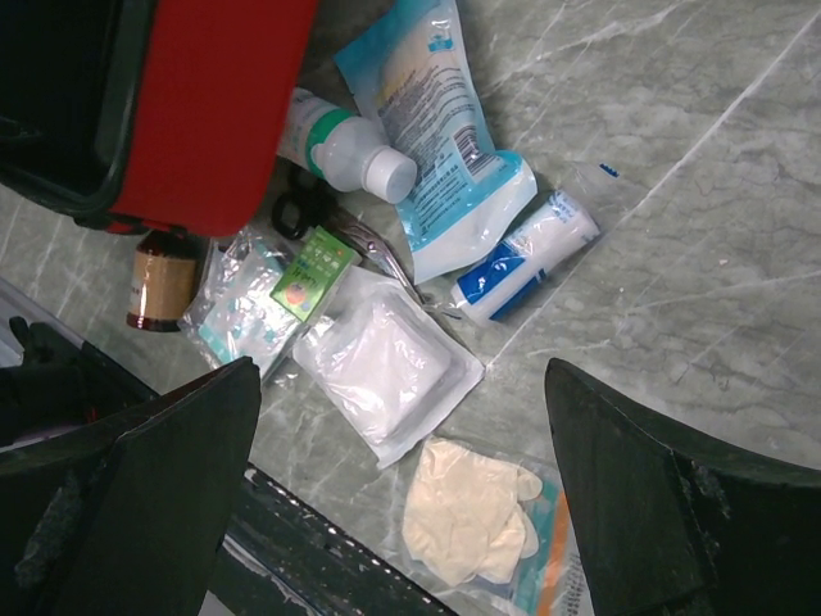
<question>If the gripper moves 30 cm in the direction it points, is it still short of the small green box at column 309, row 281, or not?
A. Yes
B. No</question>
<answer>B</answer>
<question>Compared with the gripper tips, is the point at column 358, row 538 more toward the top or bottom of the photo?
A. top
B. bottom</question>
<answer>B</answer>
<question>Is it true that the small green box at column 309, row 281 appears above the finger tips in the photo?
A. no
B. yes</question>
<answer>B</answer>
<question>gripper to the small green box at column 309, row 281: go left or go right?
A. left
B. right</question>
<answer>A</answer>
